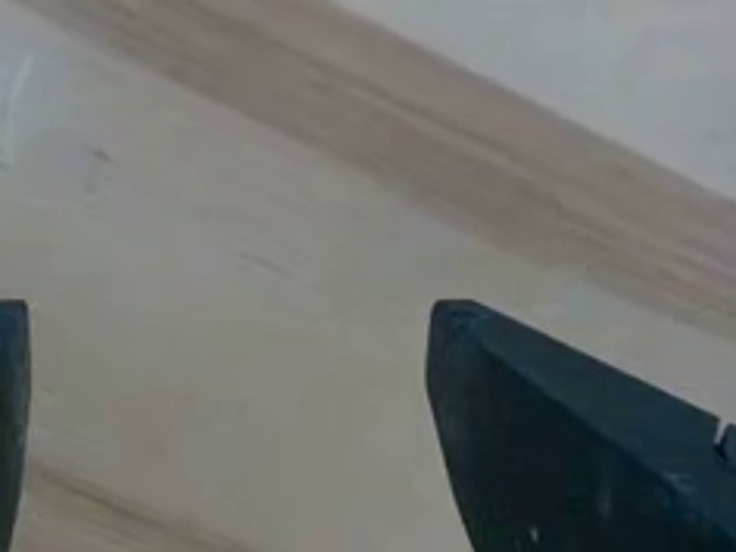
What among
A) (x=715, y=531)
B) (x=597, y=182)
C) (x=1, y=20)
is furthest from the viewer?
(x=597, y=182)

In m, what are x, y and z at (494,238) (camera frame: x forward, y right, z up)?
(0.147, 0.017, 0.005)

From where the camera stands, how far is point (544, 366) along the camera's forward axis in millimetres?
92

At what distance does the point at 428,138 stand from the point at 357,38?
0.055ft

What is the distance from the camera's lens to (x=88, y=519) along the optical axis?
14.1 cm

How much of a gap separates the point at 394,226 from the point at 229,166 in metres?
0.024

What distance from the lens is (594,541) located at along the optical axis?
0.268ft

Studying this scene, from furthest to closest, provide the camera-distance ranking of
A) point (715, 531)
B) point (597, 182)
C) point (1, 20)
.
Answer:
point (597, 182)
point (1, 20)
point (715, 531)

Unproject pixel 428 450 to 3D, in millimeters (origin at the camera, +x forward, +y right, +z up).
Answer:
(150, 8, -24)

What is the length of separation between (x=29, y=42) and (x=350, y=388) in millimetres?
65

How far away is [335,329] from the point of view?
0.474ft

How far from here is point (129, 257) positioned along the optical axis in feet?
0.448

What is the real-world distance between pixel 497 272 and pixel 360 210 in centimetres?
2.1

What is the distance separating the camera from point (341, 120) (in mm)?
140

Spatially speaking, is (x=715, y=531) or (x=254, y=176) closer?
(x=715, y=531)

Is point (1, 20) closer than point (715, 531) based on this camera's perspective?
No

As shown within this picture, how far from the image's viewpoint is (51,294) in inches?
5.31

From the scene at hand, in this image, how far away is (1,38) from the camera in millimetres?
128

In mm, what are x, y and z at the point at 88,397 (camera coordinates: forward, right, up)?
(138, -38, -17)

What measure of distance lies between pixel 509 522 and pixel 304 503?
5.8 centimetres

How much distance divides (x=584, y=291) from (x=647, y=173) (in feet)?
0.061

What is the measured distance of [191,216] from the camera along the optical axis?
0.451ft
